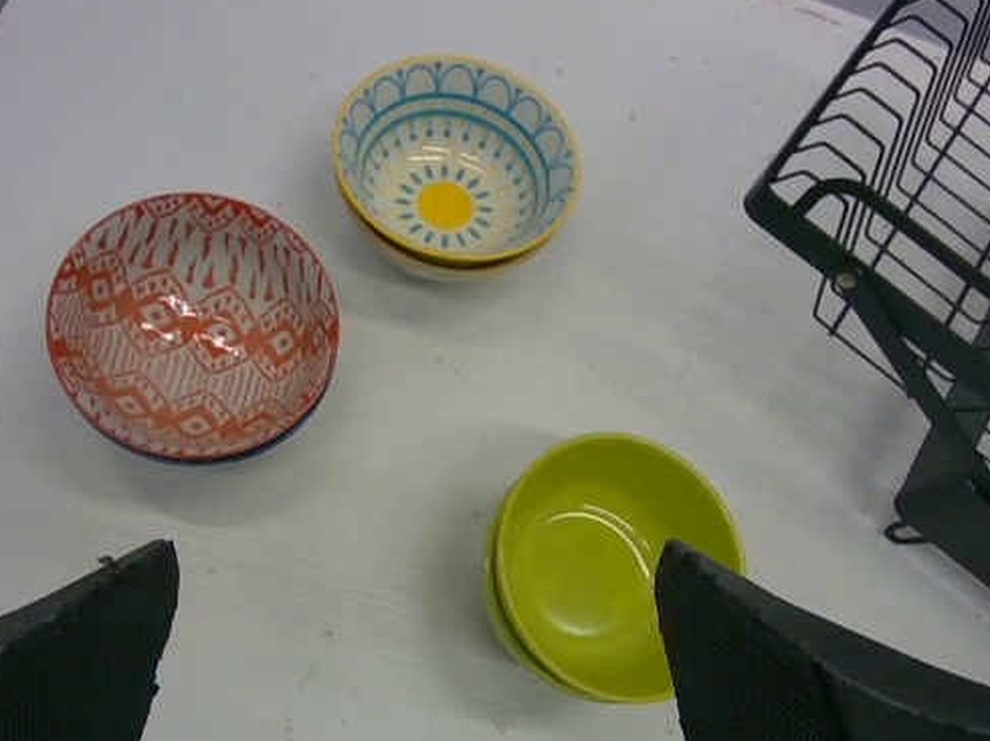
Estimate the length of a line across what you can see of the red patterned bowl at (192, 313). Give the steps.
Physical size ≈ 11.8 cm
Opposite edges: (47, 328), (338, 328)
Size in pixels = 338 - 47 = 291 px
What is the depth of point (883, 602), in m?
0.441
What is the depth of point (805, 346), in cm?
48.3
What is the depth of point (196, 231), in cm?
35.6
